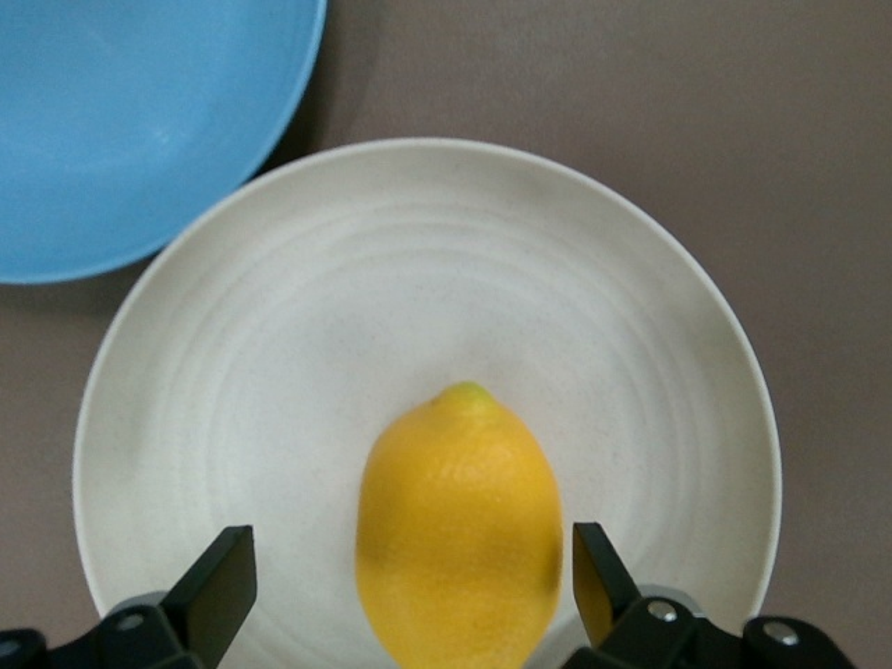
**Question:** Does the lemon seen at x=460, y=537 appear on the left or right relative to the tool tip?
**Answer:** right

